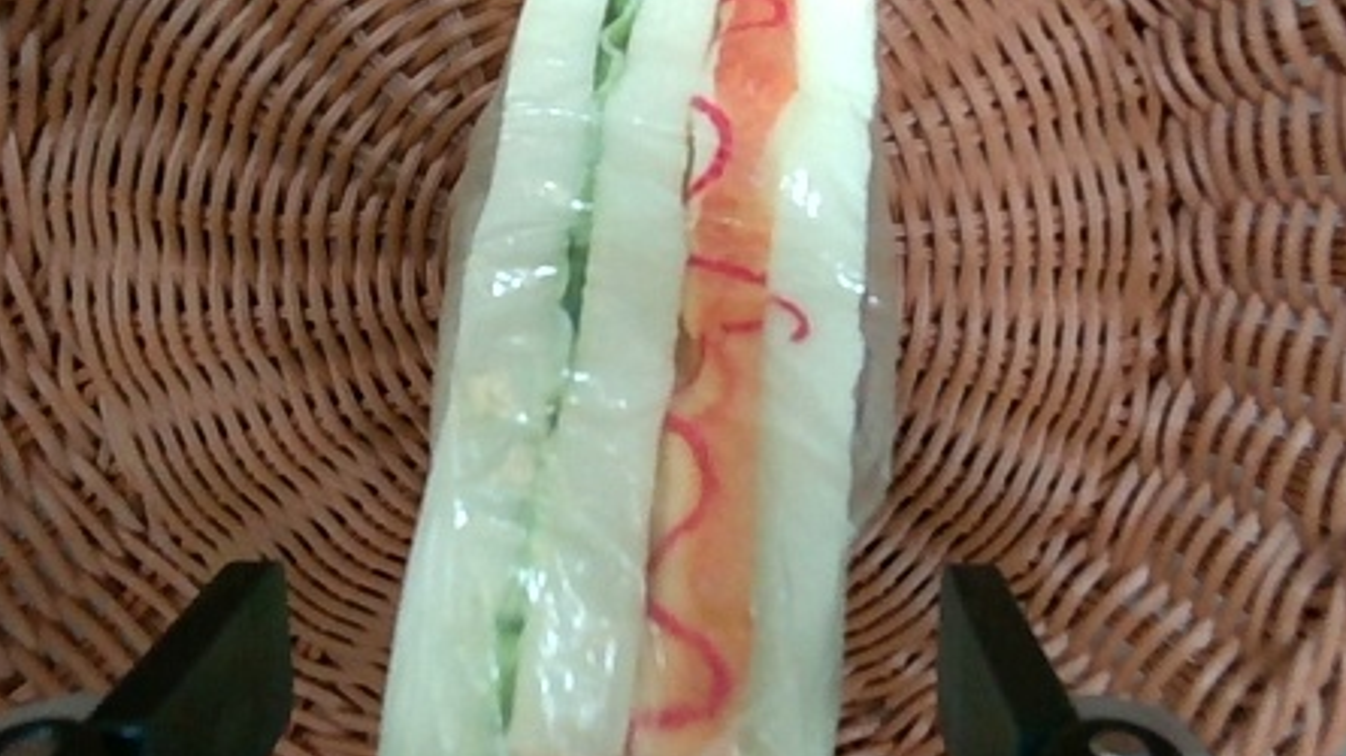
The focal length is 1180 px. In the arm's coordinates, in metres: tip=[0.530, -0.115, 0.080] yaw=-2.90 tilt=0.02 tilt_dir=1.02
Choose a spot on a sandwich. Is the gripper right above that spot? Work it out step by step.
Sandwich: pixel (660, 385)
Going straight down, the gripper lands at: (623, 591)
Error right in the picture ≈ 0.007 m
Error up in the picture ≈ 0.036 m
Picture right, in the arm's axes = (cos(yaw), sin(yaw)) = (cos(-2.90), sin(-2.90)) = (-0.971, -0.239)
Picture up, in the arm's axes = (-sin(yaw), cos(yaw)) = (0.239, -0.971)
Move = error right * picture right + error up * picture up = 0.007 * (-0.971, -0.239) + 0.036 * (0.239, -0.971) = (0.002, -0.037) m
Target = tip + move = (0.530, -0.115) + (0.002, -0.037) = (0.532, -0.152) m
Distance to move = sqrt(0.002^2 + (-0.037)^2) = 0.037 m
Lined up (within 0.02 m)? 0.037 >= 0.02, so no
